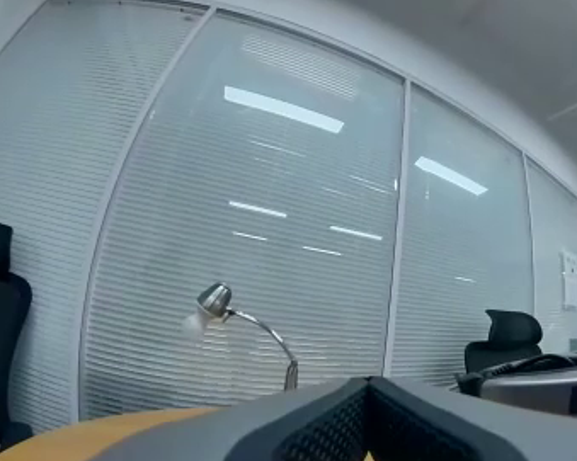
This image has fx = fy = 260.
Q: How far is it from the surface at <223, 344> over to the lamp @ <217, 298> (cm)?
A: Approx. 40.7cm
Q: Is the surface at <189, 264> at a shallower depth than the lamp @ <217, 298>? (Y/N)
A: N
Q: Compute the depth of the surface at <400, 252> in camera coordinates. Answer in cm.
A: Approx. 98.0cm
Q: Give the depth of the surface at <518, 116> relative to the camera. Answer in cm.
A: Approx. 147.0cm
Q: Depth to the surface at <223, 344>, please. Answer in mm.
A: Approx. 809mm
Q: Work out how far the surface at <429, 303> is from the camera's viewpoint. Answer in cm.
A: Approx. 94.8cm
